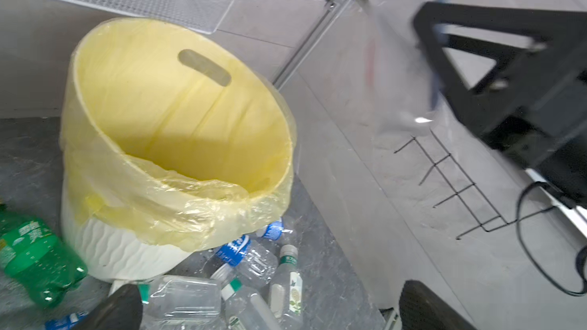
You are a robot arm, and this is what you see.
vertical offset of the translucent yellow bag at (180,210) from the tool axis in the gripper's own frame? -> The gripper should go 5.7 cm down.
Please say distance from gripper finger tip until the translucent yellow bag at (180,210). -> Something like 15.0 cm.
